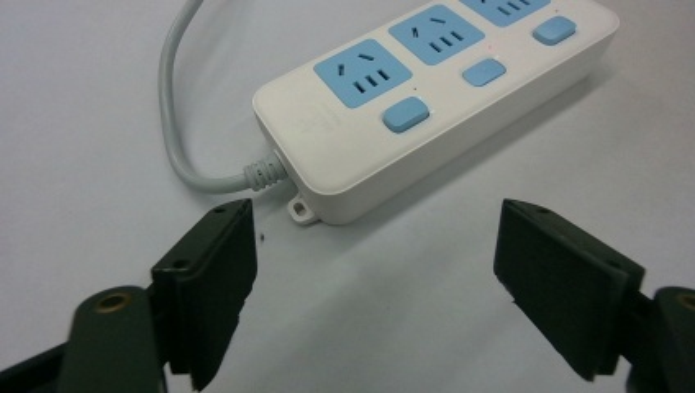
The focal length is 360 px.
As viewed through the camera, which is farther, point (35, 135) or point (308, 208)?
point (35, 135)

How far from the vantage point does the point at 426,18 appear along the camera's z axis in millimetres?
176

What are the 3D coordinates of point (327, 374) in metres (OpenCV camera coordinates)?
(-0.008, 0.065, 0.130)

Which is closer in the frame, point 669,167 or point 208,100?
point 669,167

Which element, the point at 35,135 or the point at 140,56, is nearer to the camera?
the point at 35,135

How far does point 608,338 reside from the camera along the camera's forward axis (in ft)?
0.214

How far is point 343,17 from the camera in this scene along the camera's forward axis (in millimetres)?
232

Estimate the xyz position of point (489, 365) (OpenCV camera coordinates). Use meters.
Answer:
(0.051, 0.061, 0.127)

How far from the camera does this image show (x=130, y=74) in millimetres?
223

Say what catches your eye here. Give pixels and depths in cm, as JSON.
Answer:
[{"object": "power strip", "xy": [425, 99], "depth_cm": 15.1}]

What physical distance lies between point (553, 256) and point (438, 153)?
8.2 cm

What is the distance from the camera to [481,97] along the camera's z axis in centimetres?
15.0

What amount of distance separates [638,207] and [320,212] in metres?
0.136

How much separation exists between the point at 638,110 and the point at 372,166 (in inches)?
5.65

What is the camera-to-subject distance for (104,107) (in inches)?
8.25

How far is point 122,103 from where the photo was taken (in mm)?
210

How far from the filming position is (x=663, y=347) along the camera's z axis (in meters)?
0.056

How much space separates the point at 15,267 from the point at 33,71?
0.145m
